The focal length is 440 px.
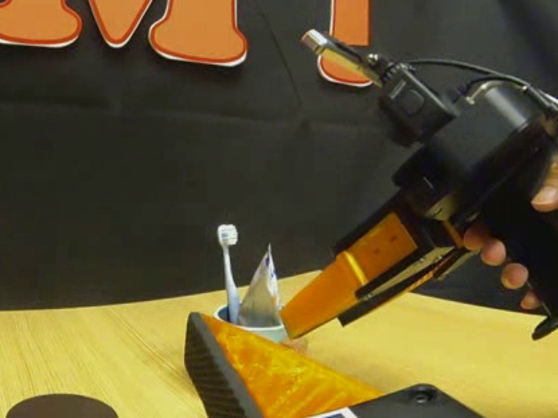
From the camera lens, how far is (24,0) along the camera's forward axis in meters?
0.375

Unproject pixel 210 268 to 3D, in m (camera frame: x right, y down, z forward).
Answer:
(-0.109, 0.111, 0.710)

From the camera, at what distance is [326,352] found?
589 mm

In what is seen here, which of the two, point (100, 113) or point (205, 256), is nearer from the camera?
point (100, 113)

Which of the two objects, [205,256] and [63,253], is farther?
[205,256]

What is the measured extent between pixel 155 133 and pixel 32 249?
9.72 inches

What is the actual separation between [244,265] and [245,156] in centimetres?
22.2

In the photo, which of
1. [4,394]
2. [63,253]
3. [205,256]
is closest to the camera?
[4,394]

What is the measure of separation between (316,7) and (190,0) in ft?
0.848

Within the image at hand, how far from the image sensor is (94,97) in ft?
1.584

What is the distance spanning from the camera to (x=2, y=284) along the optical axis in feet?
1.612

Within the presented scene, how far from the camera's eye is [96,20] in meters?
0.442

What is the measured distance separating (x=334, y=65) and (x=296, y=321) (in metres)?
0.514

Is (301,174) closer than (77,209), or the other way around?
(77,209)

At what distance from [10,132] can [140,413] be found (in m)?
0.399

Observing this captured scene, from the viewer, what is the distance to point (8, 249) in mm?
480

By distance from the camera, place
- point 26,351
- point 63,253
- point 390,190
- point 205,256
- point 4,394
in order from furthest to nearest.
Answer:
1. point 390,190
2. point 205,256
3. point 63,253
4. point 26,351
5. point 4,394

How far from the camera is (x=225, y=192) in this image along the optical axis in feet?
2.201

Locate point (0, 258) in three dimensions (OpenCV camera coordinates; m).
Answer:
(-0.354, 0.088, 0.477)

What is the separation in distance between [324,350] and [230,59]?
1.607 ft

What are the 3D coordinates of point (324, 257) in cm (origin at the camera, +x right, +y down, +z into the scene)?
(9.6, 10.8, 86.2)

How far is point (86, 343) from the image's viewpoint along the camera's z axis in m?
0.505

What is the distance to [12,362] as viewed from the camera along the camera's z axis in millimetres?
410
